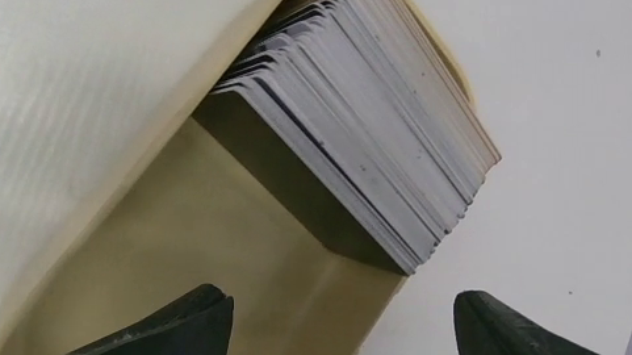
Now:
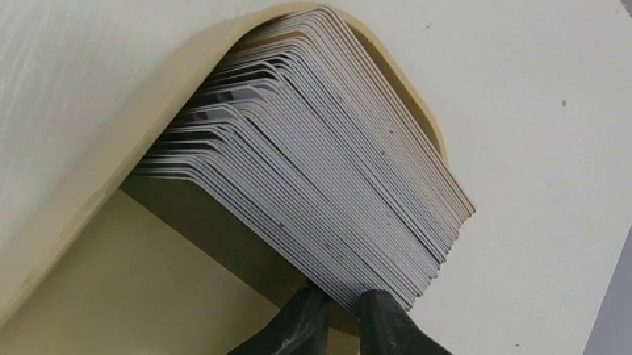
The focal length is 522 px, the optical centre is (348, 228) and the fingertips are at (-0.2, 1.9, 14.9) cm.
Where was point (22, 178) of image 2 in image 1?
[121, 122]
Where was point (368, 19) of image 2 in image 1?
out of view
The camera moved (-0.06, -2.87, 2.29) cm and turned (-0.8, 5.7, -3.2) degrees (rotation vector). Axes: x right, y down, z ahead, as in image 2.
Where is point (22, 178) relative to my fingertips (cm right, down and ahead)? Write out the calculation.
Same point in image 1: (121, 122)
Lens distortion: small
Corrected for the turn = (121, 122) rotated by (0.8, -5.7, 3.2) degrees = (62, 94)
Parallax in y = 94 − 178 = -84 px
Pixels from centre = 94 − 228 = -134 px
Depth = (focal length × move down − pixels from centre × move ahead) ÷ parallax = (522 × (-2.87) − (-134) × 2.29) ÷ (-84) = (-1498.14 − (-306.86)) ÷ (-84) = -1191.28 ÷ (-84) = 14.2 cm
Right of the camera = (x − centre x) × depth ÷ focal length = (22 − 348) × 14.2 ÷ 522 = -8.9 cm
Down from the camera = (y − centre y) × depth ÷ focal length = (178 − 228) × 14.2 ÷ 522 = -1.4 cm
From the fingertips = (right, down, depth) − fingertips = (-8.9, -1.4, 14.2) − (-0.2, 1.9, 14.9) = (-8.7, -3.3, -0.7) cm
Is that point where the fingertips would close? no
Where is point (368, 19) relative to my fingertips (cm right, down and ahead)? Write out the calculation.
Same point in image 1: out of view, so can't triangulate
Depth ≈ 20.3 cm
Right of the camera = (x − centre x) × depth ÷ focal length = (368 − 348) × 20.3 ÷ 522 = 0.8 cm
Down from the camera = (y − centre y) × depth ÷ focal length = (19 − 228) × 20.3 ÷ 522 = -8.1 cm
From the fingertips = (right, down, depth) − fingertips = (0.8, -8.1, 20.3) − (-0.2, 1.9, 14.9) = (1.0, -10.0, 5.4) cm
Is that point where the fingertips would close? no
